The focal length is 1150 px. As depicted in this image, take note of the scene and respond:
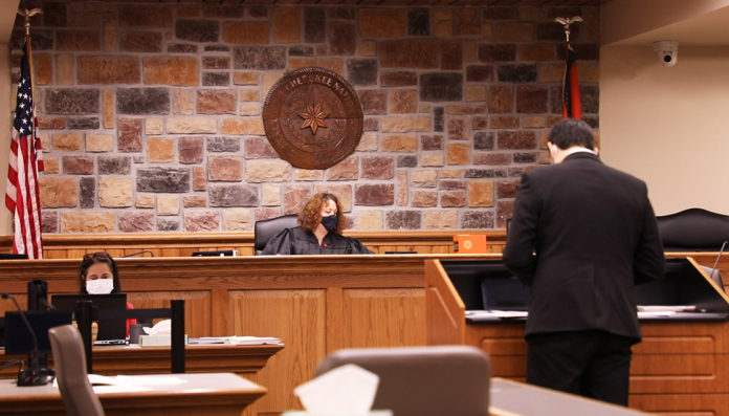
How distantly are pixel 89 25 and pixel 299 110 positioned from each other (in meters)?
1.95

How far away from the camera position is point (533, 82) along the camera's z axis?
34.5ft

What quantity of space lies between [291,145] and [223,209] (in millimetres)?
823

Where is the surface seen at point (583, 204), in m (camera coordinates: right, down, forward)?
(0.80, -0.01, 4.21)

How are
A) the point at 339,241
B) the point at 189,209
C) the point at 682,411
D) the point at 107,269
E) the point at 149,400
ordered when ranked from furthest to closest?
1. the point at 189,209
2. the point at 339,241
3. the point at 107,269
4. the point at 682,411
5. the point at 149,400

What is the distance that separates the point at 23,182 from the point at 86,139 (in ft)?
4.04

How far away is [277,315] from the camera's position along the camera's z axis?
7043 mm

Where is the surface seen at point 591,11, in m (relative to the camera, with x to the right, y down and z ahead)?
(2.09, -1.81, 10.61)

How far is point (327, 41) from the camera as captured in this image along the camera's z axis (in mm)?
10250

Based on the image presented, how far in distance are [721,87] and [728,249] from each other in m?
3.01

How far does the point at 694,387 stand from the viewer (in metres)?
4.54

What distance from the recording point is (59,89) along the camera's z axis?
32.6 feet

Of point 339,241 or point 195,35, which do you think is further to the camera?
point 195,35

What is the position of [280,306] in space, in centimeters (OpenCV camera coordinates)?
(-52, 60, 707)

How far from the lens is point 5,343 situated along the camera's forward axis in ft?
14.5

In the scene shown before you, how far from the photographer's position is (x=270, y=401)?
22.5ft

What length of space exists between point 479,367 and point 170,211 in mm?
7929

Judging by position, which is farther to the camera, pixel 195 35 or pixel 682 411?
pixel 195 35

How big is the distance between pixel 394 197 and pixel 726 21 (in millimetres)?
3171

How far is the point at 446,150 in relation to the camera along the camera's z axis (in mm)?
10367

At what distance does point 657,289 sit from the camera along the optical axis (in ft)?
16.7

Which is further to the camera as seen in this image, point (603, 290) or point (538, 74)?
point (538, 74)

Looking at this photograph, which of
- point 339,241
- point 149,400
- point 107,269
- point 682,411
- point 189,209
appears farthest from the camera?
point 189,209
